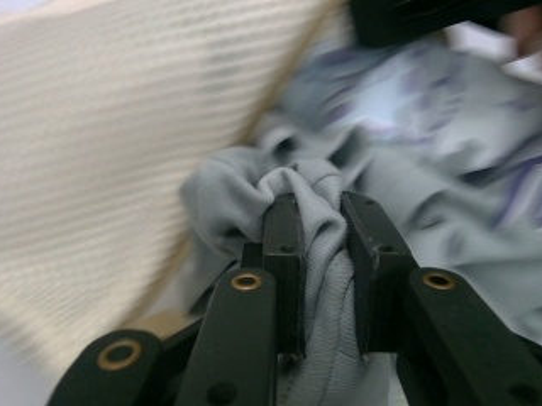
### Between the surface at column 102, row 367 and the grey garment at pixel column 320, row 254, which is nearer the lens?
The surface at column 102, row 367 is in front.

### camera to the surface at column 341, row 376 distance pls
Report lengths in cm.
That's 8.1 centimeters.

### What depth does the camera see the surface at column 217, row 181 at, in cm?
10.0 centimeters, roughly.

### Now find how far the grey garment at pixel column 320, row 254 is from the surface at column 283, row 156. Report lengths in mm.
~52 millimeters

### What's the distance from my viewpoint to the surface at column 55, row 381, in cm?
14.7 centimeters.

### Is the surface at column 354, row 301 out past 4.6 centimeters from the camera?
yes

